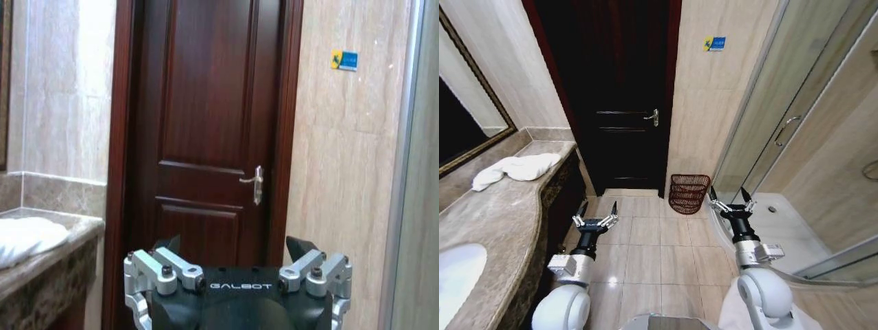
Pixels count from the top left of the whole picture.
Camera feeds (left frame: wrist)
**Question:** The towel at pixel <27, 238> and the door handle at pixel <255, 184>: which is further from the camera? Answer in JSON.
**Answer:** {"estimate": "door handle"}

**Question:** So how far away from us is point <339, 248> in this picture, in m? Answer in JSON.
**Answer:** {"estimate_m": 1.015}

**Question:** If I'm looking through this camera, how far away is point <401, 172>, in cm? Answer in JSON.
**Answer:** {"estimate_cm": 101.8}

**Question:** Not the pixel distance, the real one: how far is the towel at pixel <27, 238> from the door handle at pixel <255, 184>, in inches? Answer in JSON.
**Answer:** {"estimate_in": 33.6}

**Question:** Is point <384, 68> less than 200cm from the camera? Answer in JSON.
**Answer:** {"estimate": true}

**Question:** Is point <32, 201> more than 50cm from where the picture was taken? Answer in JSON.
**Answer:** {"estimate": true}

